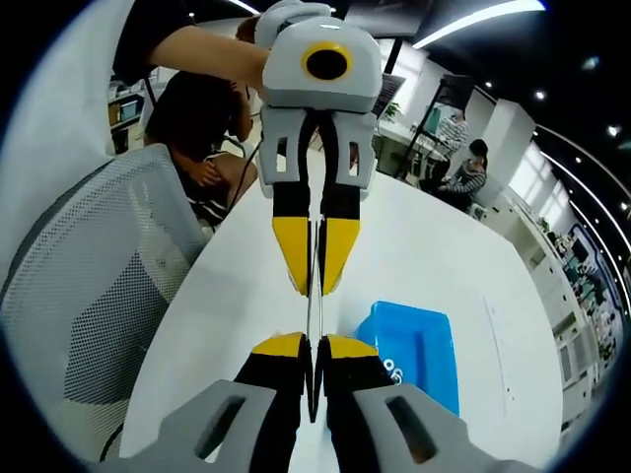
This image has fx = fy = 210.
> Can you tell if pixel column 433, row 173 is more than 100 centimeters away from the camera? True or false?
True.
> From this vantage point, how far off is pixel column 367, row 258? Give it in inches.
Looks like 13.4 inches.
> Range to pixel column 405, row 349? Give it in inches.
About 9.2 inches from the camera.
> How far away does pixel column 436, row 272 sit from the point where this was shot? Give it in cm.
Close to 36.9 centimeters.
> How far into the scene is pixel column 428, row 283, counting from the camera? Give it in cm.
Somewhere near 34.0 centimeters.
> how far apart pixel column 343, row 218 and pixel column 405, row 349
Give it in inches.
Just about 8.7 inches.
